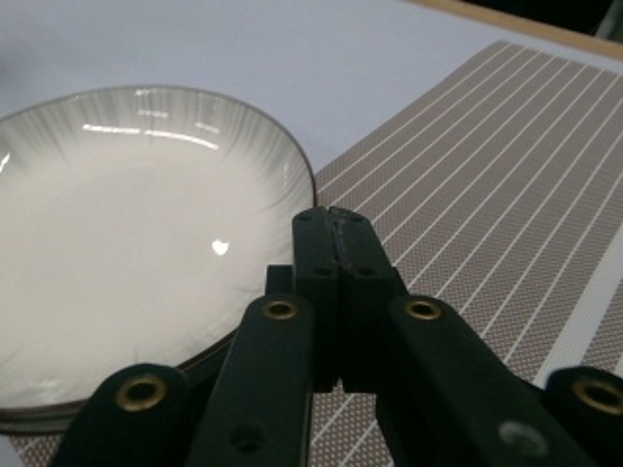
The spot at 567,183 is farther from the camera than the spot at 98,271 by 55 mm.
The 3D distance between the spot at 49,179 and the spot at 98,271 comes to 67 mm.
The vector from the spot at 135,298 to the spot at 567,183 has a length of 249 mm.
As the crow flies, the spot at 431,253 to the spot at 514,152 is 110 mm.
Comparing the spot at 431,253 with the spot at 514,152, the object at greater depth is the spot at 514,152.
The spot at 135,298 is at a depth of 192 mm.
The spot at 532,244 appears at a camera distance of 224 mm.
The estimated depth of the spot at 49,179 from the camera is 225 mm.
